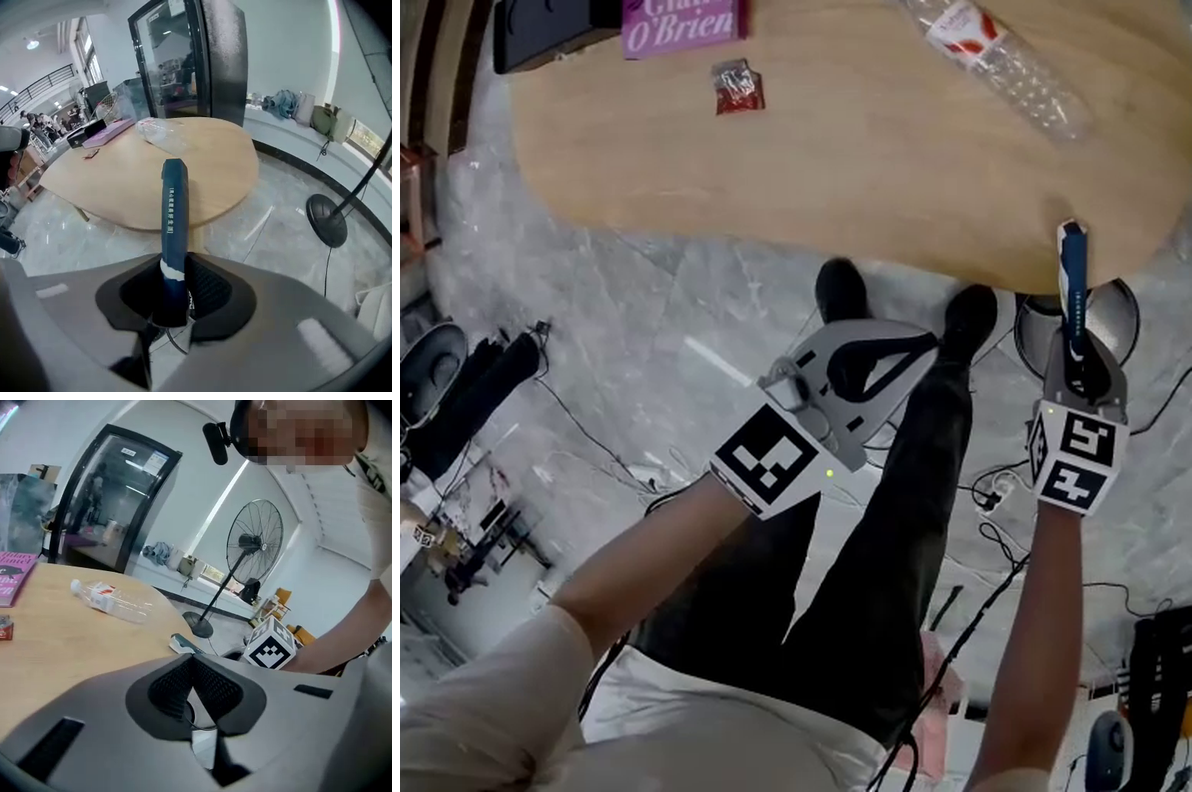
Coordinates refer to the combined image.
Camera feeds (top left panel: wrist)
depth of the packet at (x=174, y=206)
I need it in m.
0.11 m.

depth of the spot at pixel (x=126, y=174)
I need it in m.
0.21 m.

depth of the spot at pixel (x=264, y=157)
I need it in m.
1.05 m.

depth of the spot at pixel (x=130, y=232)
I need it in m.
0.60 m.

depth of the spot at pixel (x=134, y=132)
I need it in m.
0.40 m.

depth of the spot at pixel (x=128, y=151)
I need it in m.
0.28 m.

